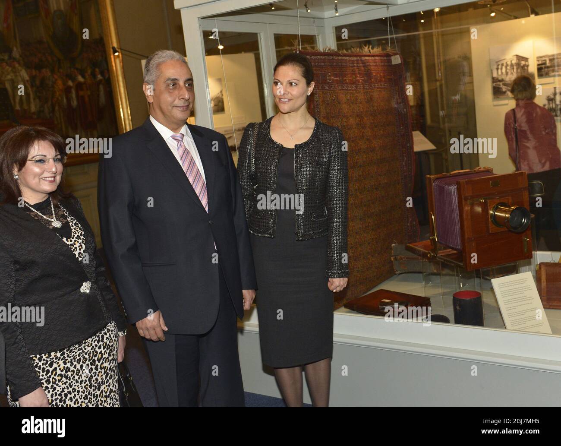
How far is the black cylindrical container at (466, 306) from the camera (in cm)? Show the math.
Endpoints: (468, 290), (468, 325)
True size ≈ 21.0 cm
Size in the image = 325 − 290 = 35 px
Focal length ≈ 580 px
Distance from the camera = focal length × true size ÷ size in the image = 580 × 21.0 ÷ 35 = 348.0 cm
